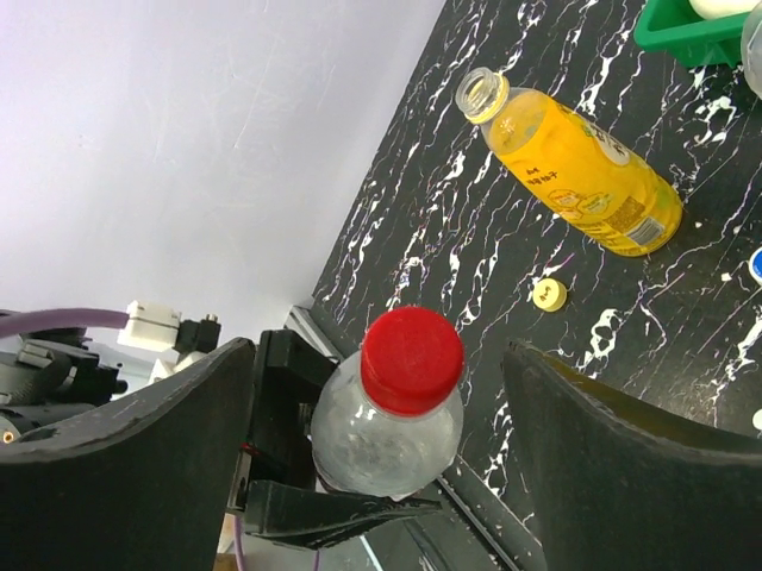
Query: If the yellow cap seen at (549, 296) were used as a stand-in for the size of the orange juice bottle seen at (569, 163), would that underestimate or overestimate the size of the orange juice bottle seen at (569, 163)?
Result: underestimate
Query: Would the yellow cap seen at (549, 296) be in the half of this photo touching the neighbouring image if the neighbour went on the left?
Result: no
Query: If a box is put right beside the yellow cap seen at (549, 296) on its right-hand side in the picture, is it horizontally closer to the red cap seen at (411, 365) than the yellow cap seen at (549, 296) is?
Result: no
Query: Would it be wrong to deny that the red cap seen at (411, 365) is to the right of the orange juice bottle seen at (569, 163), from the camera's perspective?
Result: no
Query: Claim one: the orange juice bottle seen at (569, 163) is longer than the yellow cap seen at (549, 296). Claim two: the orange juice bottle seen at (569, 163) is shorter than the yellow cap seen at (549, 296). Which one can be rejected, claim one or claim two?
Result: claim two
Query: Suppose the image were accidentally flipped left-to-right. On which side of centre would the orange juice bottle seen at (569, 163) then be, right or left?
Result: left
